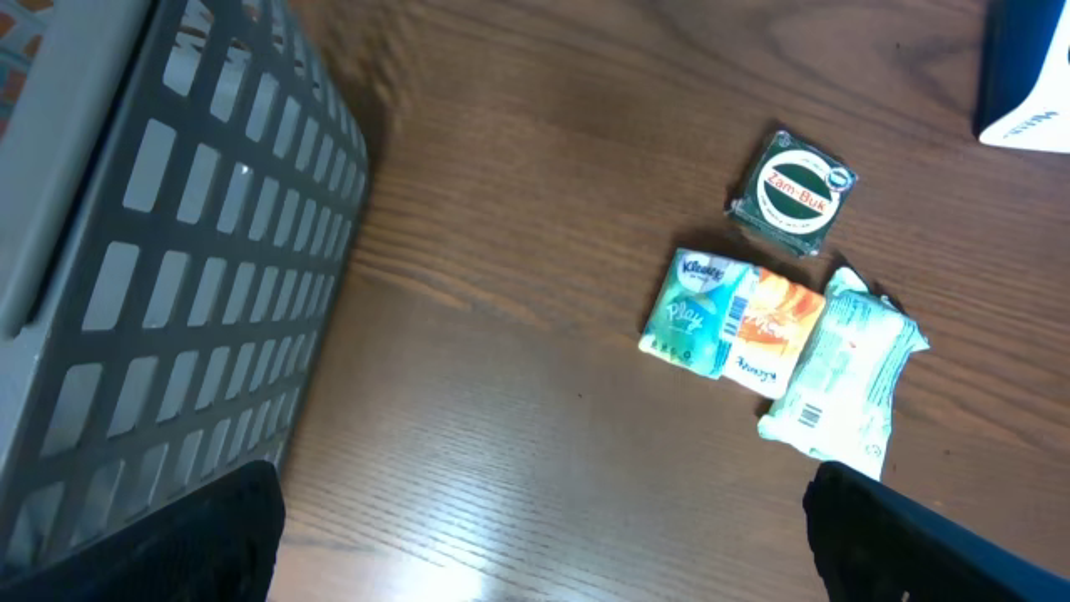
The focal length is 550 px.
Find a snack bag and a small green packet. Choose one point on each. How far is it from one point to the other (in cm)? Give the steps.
Snack bag: at (786, 306), depth ≈ 35.1 cm
Small green packet: at (708, 286), depth ≈ 34.2 cm
Offset in the image plane ≈ 5.5 cm
Depth offset = 35.1 - 34.2 = 0.9 cm
Straight-line distance = √(offset in the image plane² + depth offset²) = √(5.5² + 0.9²) = 5.6 cm
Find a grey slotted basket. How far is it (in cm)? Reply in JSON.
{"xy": [157, 360], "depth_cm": 18.8}
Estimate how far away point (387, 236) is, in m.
0.387
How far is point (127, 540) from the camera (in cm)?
6.9
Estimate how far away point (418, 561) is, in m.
0.378
